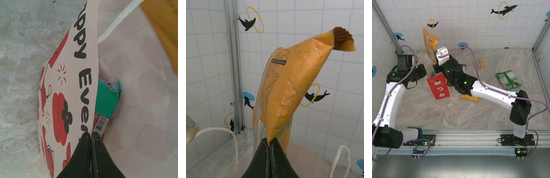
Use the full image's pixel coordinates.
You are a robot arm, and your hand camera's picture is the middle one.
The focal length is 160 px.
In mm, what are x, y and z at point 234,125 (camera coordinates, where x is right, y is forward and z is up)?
(-207, 773, -184)

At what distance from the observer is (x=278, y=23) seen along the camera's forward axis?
1.739 feet

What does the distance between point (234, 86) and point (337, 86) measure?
42.8 centimetres

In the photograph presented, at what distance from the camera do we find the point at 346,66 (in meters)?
0.47

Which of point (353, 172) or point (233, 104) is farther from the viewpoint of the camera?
point (233, 104)

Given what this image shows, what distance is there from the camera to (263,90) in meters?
0.12

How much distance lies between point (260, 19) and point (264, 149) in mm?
559

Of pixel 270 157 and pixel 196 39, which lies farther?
pixel 196 39

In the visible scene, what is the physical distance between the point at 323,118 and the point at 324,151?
14.6cm

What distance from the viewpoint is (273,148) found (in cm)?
7.7

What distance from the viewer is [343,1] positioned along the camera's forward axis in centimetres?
42.3

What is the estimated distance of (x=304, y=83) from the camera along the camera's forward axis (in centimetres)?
7.8

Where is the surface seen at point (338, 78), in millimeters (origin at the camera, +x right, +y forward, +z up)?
(198, 494, 31)

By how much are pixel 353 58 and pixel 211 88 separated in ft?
1.66

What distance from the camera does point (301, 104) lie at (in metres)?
0.59

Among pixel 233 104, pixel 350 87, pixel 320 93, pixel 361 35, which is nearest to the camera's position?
pixel 361 35

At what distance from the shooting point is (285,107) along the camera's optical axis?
0.271 ft

